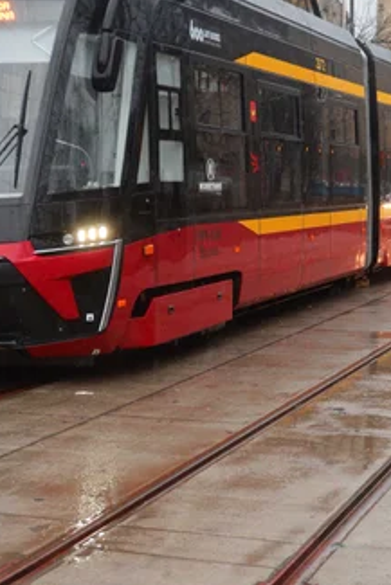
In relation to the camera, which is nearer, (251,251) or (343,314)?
(251,251)

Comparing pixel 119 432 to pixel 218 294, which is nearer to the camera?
pixel 119 432

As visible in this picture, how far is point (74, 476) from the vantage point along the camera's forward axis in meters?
7.84

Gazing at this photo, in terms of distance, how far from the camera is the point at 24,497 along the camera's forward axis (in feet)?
24.0

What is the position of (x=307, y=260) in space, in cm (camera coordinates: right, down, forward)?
(128, -37, 1569)

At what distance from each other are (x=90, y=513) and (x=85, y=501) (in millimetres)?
268

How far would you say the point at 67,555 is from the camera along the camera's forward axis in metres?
6.31

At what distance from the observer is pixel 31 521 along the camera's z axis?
6.87 meters

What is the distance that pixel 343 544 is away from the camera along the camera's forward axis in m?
6.56

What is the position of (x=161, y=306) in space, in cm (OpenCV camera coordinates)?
(-28, 12, 1120)

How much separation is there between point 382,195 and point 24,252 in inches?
428

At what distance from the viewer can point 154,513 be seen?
7.05 meters

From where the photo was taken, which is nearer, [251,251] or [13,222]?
[13,222]

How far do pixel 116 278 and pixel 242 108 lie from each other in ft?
11.6

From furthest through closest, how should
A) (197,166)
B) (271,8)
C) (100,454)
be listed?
(271,8) → (197,166) → (100,454)

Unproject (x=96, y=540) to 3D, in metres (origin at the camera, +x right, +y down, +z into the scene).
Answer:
(-0.47, 1.17, 6.54)

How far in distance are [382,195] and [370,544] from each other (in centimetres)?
1375

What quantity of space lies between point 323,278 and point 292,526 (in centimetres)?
995

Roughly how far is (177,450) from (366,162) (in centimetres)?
1103

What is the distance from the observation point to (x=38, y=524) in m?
6.81

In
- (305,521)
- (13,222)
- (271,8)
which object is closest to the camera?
(305,521)

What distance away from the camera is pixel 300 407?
10.1 m

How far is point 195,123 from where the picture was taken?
11.9 metres
